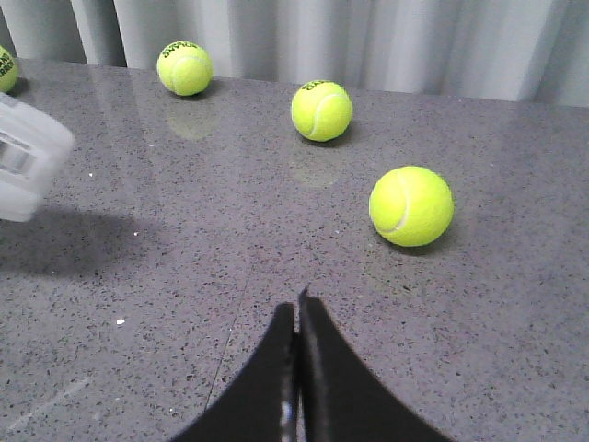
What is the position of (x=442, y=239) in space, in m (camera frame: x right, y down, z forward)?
(0.132, 0.026, 0.398)

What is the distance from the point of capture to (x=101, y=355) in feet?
0.988

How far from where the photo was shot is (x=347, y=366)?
0.268 feet

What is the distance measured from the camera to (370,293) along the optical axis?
1.140 ft

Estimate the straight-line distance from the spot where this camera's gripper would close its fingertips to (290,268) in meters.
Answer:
0.250

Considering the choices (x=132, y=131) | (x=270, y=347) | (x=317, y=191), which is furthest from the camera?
(x=132, y=131)

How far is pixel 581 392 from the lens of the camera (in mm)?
289

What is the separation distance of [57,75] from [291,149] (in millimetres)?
377

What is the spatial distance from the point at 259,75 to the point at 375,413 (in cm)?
64.9

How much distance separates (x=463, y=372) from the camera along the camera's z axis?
298mm

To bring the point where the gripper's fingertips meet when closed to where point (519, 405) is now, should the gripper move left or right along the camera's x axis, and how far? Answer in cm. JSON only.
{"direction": "right", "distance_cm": 13.7}

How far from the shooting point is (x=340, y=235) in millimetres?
399

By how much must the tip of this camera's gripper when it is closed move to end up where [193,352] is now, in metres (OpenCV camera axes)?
(-0.068, 0.063, 0.188)

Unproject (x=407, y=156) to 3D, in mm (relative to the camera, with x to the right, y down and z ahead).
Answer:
(128, -60, 504)

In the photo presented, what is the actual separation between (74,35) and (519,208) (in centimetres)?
65.5

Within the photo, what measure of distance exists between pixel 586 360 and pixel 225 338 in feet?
0.803

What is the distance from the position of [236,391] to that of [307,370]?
0.018 meters

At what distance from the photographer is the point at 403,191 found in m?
0.356

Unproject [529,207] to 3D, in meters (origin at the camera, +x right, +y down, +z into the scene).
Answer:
(0.227, -0.003, 0.436)

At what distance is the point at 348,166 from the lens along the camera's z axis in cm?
48.6

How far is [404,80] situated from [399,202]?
0.337 metres

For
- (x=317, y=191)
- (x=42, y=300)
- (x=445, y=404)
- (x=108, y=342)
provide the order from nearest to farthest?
(x=445, y=404) < (x=108, y=342) < (x=42, y=300) < (x=317, y=191)

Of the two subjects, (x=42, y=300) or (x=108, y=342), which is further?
(x=42, y=300)

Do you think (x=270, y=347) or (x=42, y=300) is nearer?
(x=270, y=347)

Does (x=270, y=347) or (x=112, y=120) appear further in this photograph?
(x=112, y=120)

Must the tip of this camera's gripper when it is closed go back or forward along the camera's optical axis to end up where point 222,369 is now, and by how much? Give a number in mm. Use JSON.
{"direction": "forward", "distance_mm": 179}

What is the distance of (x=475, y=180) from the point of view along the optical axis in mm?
471
